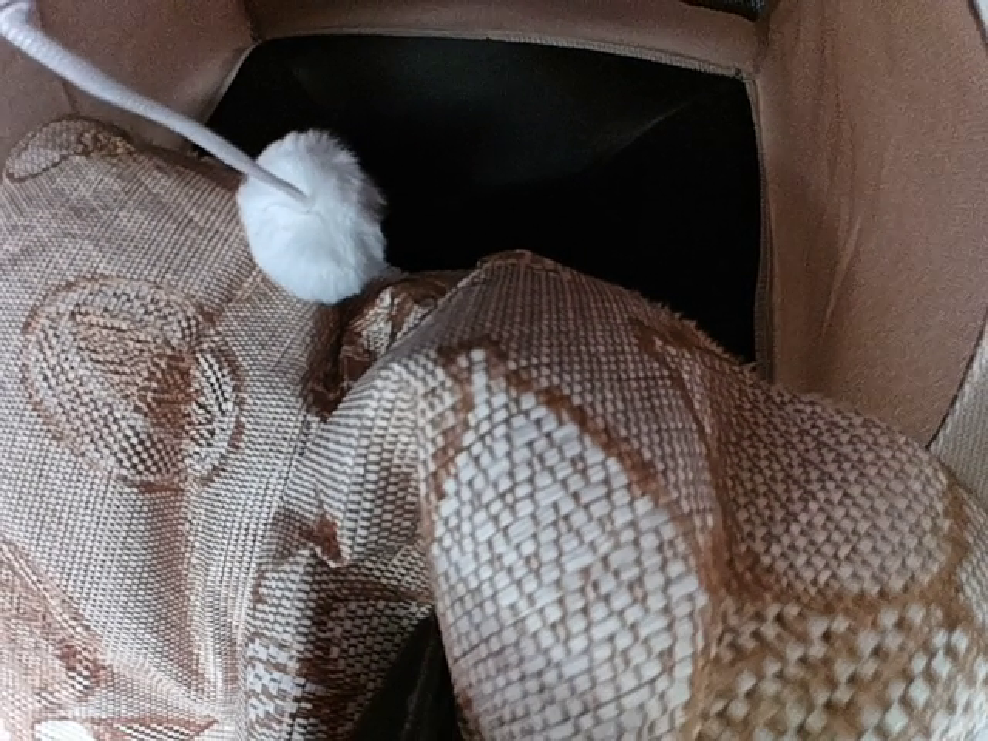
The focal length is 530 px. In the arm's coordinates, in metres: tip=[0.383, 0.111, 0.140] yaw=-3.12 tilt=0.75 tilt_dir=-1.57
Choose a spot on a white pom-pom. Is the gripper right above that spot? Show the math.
White pom-pom: at (318, 213)
Where the gripper would land: (503, 637)
Offset right in the picture ≈ -0.040 m
Offset up in the picture ≈ 0.089 m
Picture right, in the arm's axes = (cos(yaw), sin(yaw)) = (cos(-3.12), sin(-3.12)) = (-1.000, -0.022)
Picture up, in the arm's axes = (-sin(yaw), cos(yaw)) = (0.022, -1.000)
Move = offset right * picture right + offset up * picture up = -0.040 * (-1.000, -0.022) + 0.089 * (0.022, -1.000) = (0.042, -0.088) m
Goal = tip + move = (0.383, 0.111) + (0.042, -0.088) = (0.425, 0.023) m
Length of the move = sqrt(0.042^2 + (-0.088)^2) = 0.098 m
Lined up (within 0.02 m)? 0.098 >= 0.02, so no
